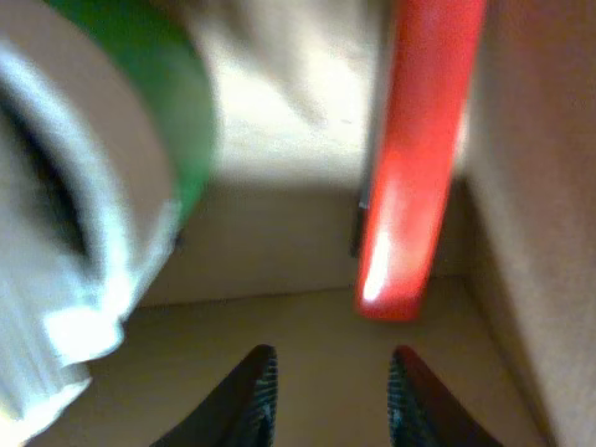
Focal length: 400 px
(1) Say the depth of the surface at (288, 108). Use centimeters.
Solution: Its depth is about 14.1 centimeters.
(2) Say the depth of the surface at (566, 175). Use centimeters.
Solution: Its depth is about 8.2 centimeters.
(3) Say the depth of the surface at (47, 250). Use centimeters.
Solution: Its depth is about 7.1 centimeters.
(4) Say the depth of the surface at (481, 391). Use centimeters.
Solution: Its depth is about 12.0 centimeters.
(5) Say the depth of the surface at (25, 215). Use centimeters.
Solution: Its depth is about 6.8 centimeters.
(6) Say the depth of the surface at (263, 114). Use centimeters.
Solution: Its depth is about 14.3 centimeters.
